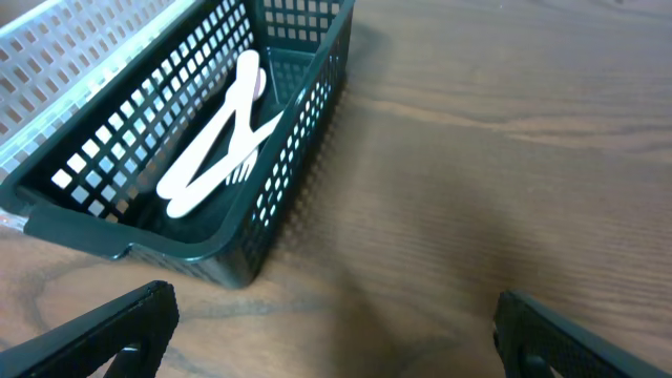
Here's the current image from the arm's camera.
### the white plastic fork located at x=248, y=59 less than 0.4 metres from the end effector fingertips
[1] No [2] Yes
[2]

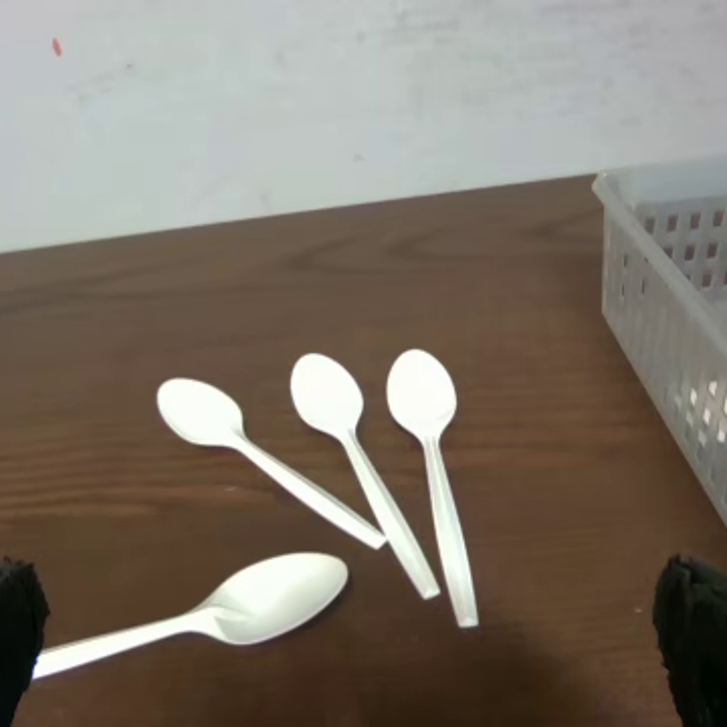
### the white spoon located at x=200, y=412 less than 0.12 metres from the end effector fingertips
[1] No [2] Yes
[1]

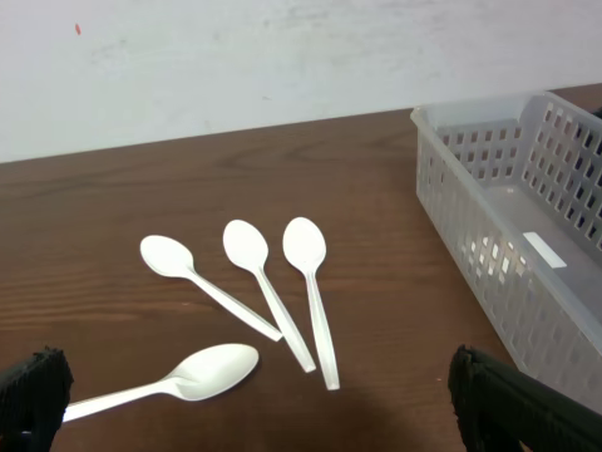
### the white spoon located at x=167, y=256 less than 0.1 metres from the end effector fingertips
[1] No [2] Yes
[1]

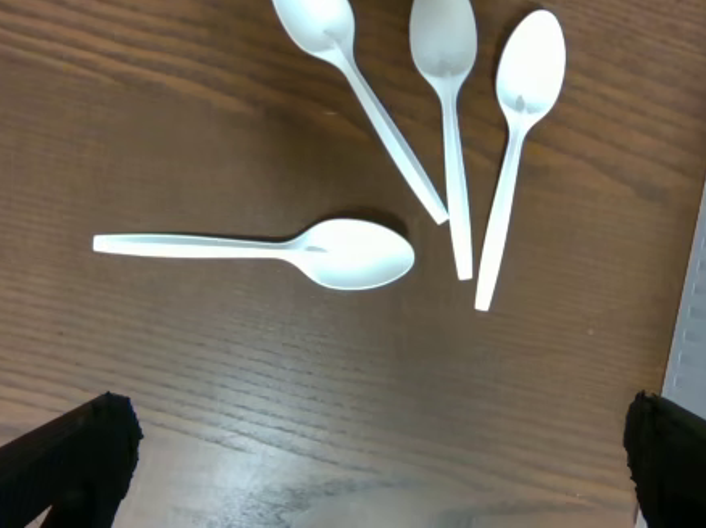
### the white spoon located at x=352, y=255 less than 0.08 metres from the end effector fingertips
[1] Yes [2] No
[2]

